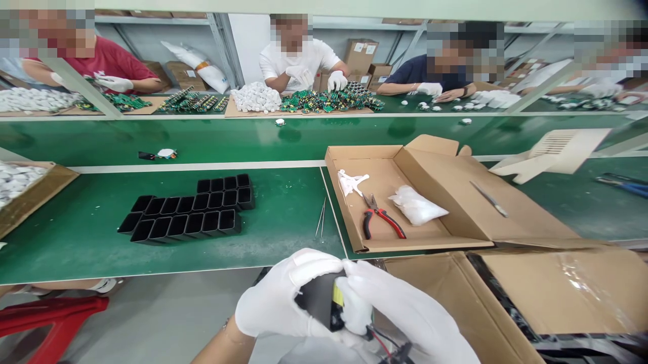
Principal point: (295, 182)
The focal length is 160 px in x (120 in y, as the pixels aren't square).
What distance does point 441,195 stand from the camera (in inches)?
16.45

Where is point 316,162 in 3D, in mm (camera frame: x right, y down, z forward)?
(70, -91, 549)

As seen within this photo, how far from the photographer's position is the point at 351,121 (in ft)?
3.227

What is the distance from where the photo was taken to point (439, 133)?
1.247 metres

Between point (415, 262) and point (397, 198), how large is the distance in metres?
0.192

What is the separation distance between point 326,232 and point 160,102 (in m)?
1.121

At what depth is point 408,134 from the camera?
1357mm

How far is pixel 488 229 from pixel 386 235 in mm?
196

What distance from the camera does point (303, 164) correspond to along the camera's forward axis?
53.8 centimetres

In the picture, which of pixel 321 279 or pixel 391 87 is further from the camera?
pixel 391 87

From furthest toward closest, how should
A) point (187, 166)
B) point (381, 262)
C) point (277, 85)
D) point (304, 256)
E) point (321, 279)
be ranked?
point (277, 85)
point (187, 166)
point (381, 262)
point (304, 256)
point (321, 279)

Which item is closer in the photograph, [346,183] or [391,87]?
[346,183]

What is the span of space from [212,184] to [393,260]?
51.1 cm

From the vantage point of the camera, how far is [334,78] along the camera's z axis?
77.2 centimetres

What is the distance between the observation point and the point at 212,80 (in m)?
2.207

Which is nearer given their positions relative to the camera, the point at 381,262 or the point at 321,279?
the point at 321,279

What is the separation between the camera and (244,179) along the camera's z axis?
1.385 feet

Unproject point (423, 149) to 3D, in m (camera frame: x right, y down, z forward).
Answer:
(0.418, -0.146, 0.527)

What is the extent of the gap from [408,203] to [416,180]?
0.156 meters

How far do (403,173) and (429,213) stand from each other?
0.663 feet

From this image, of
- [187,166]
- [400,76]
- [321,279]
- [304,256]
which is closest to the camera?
[321,279]

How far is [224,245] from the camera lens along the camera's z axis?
35.6cm

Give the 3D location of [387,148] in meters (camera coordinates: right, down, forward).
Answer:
(0.344, -0.173, 0.607)
